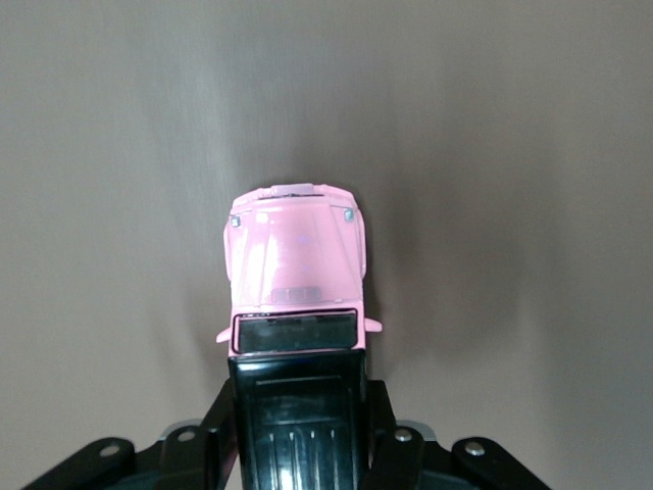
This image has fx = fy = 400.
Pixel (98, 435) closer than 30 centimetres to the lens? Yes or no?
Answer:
yes
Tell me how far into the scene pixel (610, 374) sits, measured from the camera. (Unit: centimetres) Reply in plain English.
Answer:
The depth is 17.6 centimetres.
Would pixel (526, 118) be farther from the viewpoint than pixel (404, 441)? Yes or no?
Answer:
yes
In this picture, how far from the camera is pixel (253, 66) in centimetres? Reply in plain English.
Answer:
Somewhere near 14.9 centimetres.
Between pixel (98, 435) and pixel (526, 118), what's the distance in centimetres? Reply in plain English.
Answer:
roughly 22.6 centimetres
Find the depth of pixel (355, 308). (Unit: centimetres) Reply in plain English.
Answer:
That's 13.9 centimetres.
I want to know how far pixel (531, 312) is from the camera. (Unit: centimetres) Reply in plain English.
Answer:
16.9 centimetres from the camera.
